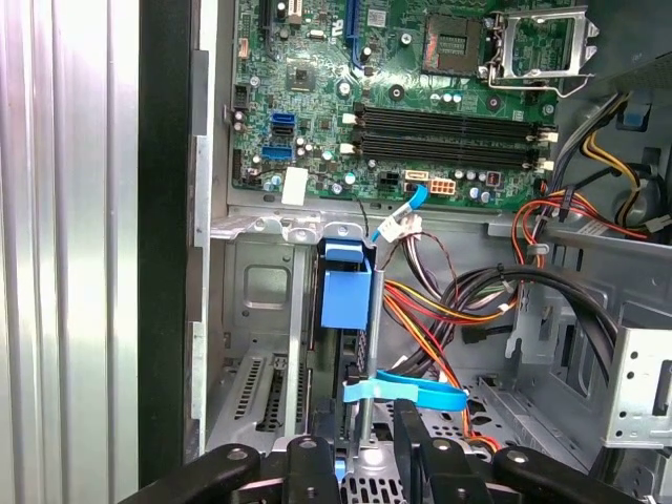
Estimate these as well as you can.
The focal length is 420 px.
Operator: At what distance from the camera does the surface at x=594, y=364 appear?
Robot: 257 mm.
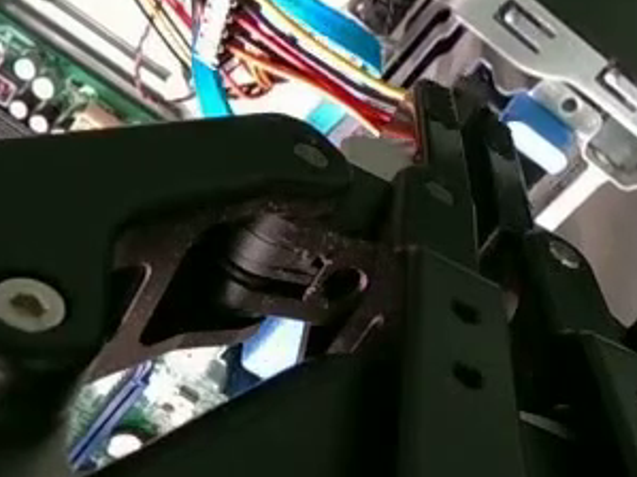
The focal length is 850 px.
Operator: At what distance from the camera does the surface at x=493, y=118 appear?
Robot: 157 mm.
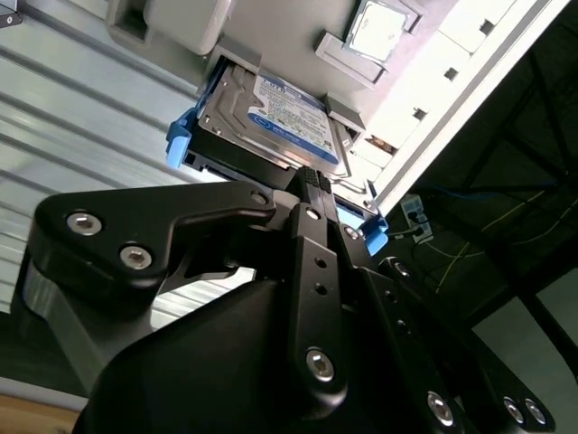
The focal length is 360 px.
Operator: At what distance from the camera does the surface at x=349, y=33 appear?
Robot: 260 mm.
